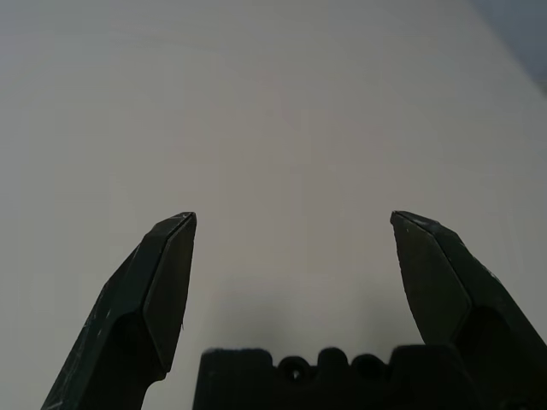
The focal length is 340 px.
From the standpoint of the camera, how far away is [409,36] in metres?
0.511

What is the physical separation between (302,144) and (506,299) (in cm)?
23.0

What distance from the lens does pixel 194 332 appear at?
173 millimetres

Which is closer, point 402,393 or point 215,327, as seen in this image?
point 402,393

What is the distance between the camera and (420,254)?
0.102 meters

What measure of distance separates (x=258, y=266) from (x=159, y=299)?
0.122 metres

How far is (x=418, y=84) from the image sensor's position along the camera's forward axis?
0.400 meters

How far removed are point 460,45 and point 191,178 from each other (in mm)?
489

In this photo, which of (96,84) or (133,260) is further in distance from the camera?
(96,84)

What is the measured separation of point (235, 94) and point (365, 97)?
0.140 metres

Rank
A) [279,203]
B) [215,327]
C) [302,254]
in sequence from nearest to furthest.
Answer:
[215,327] → [302,254] → [279,203]

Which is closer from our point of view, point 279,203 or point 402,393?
point 402,393

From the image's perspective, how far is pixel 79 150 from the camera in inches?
10.12

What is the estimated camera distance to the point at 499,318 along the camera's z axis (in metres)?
0.072

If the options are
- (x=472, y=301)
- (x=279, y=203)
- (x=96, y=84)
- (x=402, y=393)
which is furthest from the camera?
(x=96, y=84)

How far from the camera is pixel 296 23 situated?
0.497 metres

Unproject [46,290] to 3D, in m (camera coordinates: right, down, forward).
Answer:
(-0.118, 0.045, 0.180)

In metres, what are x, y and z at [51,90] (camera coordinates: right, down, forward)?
(-0.199, -0.107, 0.309)

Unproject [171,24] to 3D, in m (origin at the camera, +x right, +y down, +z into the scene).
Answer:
(-0.127, -0.241, 0.444)

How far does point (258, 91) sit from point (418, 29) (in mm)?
357

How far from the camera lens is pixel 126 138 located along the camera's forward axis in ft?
0.895

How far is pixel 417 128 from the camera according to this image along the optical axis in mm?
332

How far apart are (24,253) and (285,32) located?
41.7 centimetres
